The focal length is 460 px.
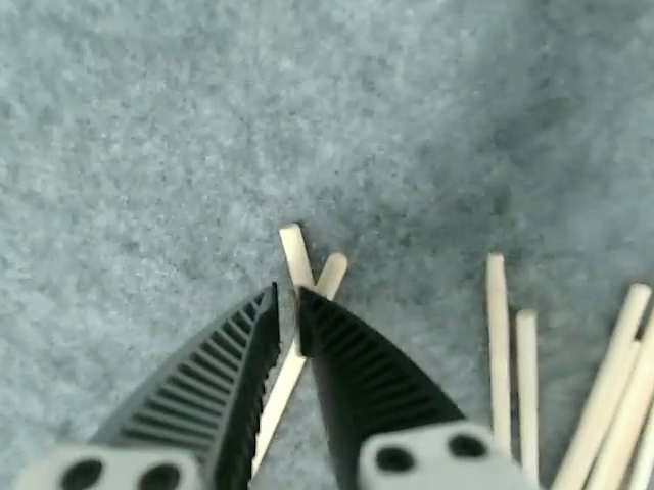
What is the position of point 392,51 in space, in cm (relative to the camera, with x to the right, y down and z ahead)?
(1.8, -4.6, 11.4)

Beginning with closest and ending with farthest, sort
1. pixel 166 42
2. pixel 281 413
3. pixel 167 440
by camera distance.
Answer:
pixel 167 440, pixel 166 42, pixel 281 413

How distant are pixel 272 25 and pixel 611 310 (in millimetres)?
133

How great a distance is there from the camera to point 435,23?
11.4 centimetres

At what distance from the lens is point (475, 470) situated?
0.070m

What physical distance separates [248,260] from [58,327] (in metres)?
0.064

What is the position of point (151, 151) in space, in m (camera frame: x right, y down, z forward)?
(-0.043, -0.023, 0.122)

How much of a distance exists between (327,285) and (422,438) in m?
0.066

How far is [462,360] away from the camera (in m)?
0.152

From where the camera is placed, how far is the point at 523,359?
0.494 ft

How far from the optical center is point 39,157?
0.123m

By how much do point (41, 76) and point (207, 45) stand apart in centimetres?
4.2

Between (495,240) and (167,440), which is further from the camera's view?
(495,240)

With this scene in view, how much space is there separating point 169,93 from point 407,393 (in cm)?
8.9

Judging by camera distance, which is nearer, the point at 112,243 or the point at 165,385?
the point at 165,385

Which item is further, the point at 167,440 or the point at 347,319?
the point at 347,319

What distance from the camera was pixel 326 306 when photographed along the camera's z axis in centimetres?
11.8

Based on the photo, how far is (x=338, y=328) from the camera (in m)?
0.110

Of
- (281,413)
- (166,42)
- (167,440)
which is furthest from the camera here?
(281,413)

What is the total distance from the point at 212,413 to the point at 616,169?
12.4 cm

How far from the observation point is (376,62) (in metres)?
0.115

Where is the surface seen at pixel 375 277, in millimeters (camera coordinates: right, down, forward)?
(17, 11, 138)

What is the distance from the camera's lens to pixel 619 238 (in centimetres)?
13.9
